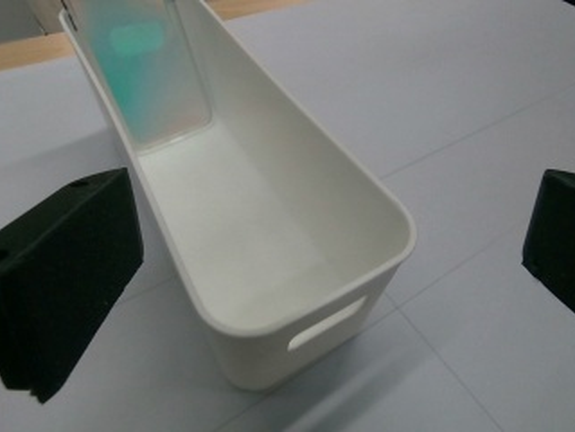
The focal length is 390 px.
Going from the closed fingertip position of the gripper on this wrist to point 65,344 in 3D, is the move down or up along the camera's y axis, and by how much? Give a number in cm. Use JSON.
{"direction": "down", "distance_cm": 2.6}

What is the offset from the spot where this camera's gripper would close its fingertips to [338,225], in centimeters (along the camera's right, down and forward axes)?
(2.0, 1.0, 12.2)

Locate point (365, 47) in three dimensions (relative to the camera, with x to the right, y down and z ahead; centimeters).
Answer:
(9.1, -19.4, 44.5)

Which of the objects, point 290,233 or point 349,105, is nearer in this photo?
point 290,233

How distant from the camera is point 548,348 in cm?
23.0

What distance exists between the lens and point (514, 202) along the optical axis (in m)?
0.304

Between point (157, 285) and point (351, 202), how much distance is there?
134mm

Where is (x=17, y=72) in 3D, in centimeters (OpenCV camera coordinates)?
(-26.0, -13.8, 38.7)

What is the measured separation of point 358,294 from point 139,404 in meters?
0.134

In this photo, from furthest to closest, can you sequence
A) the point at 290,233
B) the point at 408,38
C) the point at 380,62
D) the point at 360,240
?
1. the point at 408,38
2. the point at 380,62
3. the point at 290,233
4. the point at 360,240

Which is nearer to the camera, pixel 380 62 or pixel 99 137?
pixel 99 137

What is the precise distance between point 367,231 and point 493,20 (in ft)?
1.532

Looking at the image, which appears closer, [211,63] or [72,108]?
[211,63]

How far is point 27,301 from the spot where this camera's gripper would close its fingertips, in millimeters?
71

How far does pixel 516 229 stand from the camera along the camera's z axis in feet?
0.941

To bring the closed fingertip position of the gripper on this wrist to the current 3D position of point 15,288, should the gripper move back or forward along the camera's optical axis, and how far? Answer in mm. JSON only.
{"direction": "back", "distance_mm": 51}

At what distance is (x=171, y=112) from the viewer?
0.329m

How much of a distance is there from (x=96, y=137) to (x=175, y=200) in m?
0.103

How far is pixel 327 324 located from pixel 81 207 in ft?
0.444

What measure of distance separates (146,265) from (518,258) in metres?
0.258

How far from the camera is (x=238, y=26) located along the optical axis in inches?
18.38

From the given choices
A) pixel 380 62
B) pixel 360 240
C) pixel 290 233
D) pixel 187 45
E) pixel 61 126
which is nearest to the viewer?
pixel 360 240

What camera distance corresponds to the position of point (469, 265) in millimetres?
266

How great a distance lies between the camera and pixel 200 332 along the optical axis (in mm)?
232

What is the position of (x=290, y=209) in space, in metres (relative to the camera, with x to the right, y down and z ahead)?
(0.002, -0.005, 0.284)

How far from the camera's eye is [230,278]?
254 mm

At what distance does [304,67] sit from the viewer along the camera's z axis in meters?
0.414
